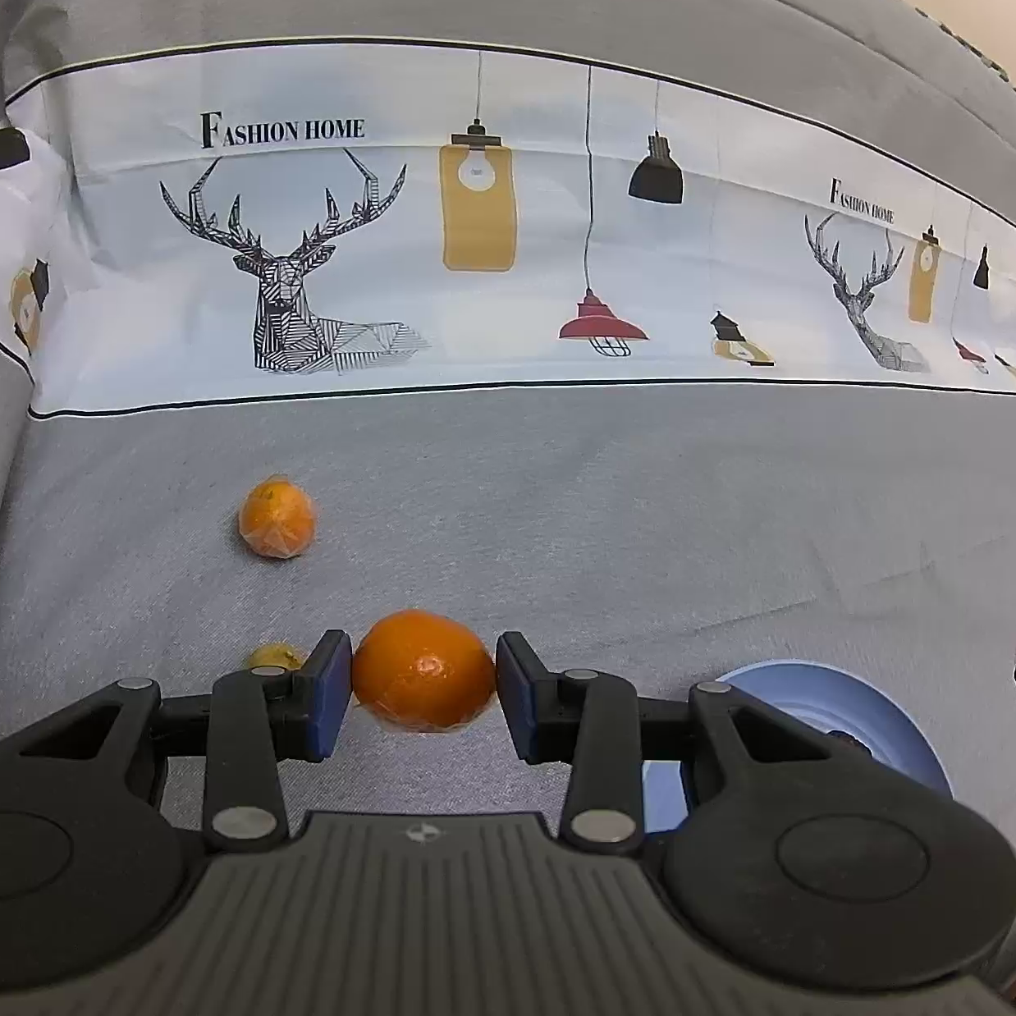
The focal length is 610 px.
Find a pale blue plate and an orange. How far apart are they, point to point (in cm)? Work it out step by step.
Pale blue plate: at (830, 699), depth ≈ 25.3 cm
Orange: at (420, 673), depth ≈ 14.3 cm
Gap across the image ≈ 21.6 cm
Depth gap = 25.3 - 14.3 = 11.0 cm
Distance = √(gap across the image² + depth gap²) = √(21.6² + 11.0²) = 24.2 cm
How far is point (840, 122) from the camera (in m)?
0.450
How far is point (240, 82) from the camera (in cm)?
36.7
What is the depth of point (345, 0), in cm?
34.7
